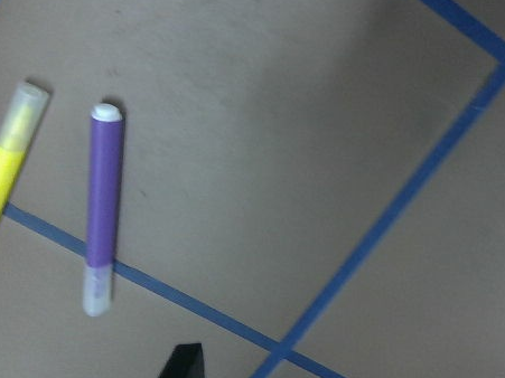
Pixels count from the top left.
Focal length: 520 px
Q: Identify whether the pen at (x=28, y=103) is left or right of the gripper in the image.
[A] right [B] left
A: B
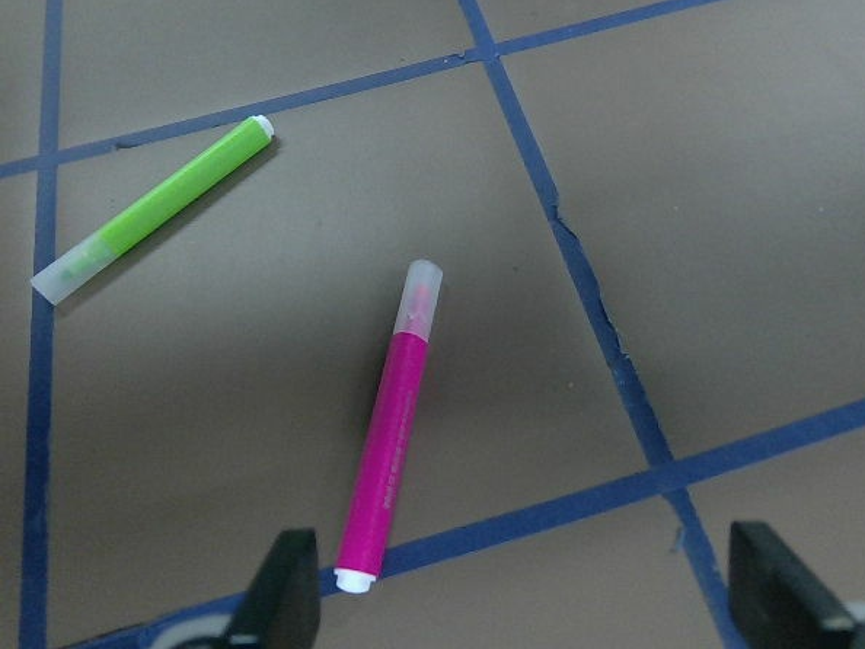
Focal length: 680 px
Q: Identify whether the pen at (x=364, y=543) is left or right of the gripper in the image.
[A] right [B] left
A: B
